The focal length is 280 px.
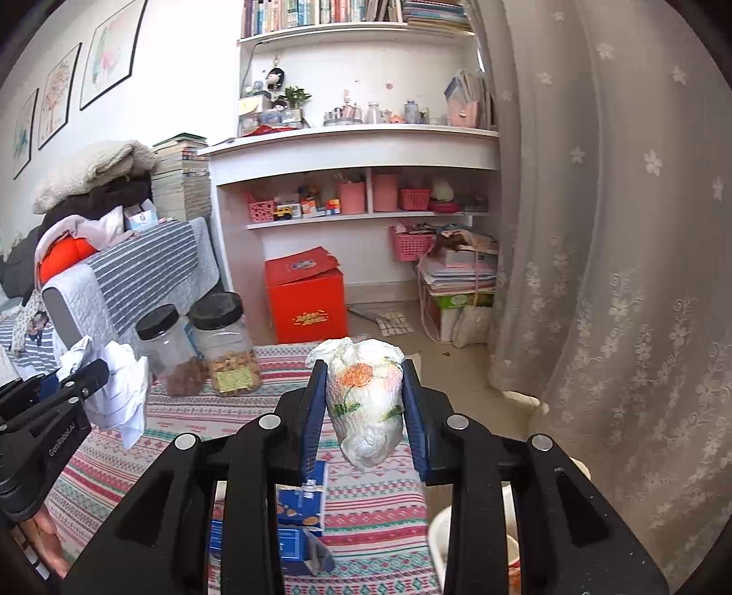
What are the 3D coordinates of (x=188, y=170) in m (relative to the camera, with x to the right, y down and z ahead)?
(-0.684, -0.493, 0.858)

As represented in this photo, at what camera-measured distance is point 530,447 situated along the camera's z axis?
60mm

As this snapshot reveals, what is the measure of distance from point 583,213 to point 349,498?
66.7 cm

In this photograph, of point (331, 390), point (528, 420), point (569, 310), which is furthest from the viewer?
point (528, 420)

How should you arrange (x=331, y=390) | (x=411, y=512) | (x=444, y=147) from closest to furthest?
(x=331, y=390), (x=411, y=512), (x=444, y=147)

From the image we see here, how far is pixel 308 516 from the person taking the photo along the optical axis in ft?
0.804

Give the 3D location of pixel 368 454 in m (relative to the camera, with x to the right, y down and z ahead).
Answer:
(0.001, 0.056, 0.090)

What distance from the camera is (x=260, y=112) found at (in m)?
0.851

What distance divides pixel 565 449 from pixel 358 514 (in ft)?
1.703

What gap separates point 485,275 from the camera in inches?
35.20

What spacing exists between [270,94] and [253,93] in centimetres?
8.5

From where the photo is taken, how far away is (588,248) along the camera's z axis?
1.521 ft

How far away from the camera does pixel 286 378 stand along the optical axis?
1.630 feet

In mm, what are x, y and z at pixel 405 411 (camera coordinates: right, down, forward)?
(14, 40, 94)

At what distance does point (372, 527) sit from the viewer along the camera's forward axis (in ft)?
0.807

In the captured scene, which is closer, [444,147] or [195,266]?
[444,147]

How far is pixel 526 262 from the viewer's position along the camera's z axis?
0.599m

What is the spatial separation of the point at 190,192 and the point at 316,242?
60.1 centimetres

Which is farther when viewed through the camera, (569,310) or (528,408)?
(528,408)

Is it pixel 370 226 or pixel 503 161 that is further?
pixel 370 226

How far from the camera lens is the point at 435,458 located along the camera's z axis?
65 mm

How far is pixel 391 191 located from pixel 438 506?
1.029 meters

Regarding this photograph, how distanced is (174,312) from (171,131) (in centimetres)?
108.2
